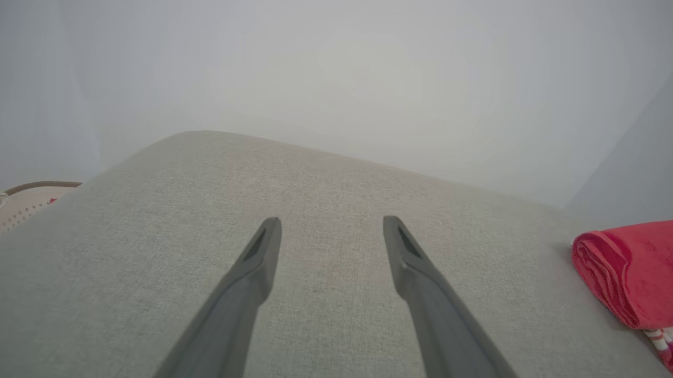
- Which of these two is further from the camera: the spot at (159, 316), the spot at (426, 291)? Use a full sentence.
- Comparing the spot at (426, 291) and the spot at (159, 316), the more distant object is the spot at (159, 316).
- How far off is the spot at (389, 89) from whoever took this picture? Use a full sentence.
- The distance from the camera to the spot at (389, 89) is 589 mm.
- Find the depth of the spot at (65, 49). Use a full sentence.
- Relative to the camera, the spot at (65, 49) sits at a depth of 591 mm.
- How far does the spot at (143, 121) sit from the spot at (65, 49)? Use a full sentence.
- The estimated distance from the spot at (143, 121) to the spot at (65, 49) is 238 mm.
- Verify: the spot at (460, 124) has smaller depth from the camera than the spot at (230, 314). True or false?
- False
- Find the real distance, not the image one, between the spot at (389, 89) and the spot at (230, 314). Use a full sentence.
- The vector from the spot at (389, 89) to the spot at (230, 314) has a length of 615 mm.
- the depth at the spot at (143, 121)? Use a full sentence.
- The depth at the spot at (143, 121) is 682 mm.
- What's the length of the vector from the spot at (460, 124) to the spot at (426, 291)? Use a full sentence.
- Measured point to point, the spot at (460, 124) and the spot at (426, 291) are 650 mm apart.
